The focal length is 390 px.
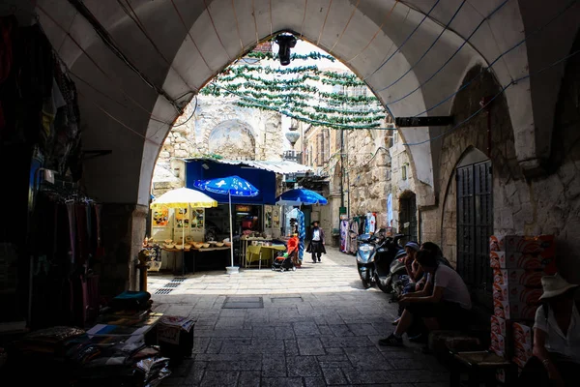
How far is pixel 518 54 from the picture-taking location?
146 inches

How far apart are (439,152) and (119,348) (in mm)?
5524

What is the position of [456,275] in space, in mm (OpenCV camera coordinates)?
(1888, 925, 4441)

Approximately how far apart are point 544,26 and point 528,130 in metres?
0.91

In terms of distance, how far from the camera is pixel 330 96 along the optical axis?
924 cm

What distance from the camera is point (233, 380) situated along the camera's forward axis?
3529 mm

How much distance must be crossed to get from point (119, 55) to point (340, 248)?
15638mm

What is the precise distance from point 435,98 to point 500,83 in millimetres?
2128

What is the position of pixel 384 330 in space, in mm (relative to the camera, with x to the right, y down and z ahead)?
(1236, 1794, 5145)

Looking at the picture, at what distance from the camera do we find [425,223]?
6.99m

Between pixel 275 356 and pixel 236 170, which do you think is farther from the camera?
pixel 236 170

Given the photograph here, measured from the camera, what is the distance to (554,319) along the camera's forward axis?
279cm

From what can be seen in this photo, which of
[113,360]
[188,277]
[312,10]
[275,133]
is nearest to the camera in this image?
[113,360]

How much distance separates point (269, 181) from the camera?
13.5 metres

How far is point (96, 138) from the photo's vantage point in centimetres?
586

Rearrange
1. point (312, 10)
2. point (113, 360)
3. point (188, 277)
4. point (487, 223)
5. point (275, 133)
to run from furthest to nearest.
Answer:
1. point (275, 133)
2. point (188, 277)
3. point (312, 10)
4. point (487, 223)
5. point (113, 360)

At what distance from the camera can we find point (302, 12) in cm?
605

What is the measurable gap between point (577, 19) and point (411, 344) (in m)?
3.59

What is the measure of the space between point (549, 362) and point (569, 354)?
0.17 m

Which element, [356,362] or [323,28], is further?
[323,28]

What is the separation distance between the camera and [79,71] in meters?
5.06

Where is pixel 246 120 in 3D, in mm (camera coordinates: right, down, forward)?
(-1881, -3191, 17156)

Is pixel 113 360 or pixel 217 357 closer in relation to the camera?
pixel 113 360
